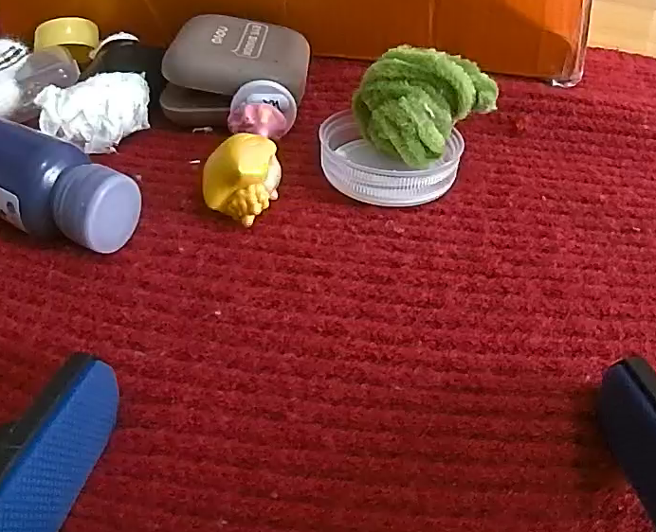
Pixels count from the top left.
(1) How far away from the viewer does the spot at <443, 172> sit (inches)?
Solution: about 6.1 in
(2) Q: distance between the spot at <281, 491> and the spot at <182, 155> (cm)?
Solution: about 11.4 cm
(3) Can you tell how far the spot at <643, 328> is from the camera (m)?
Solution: about 0.122 m
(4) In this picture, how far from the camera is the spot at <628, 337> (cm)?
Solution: about 12.1 cm
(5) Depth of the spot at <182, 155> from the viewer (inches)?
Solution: about 7.0 in
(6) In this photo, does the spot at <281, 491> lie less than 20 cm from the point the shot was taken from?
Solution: yes
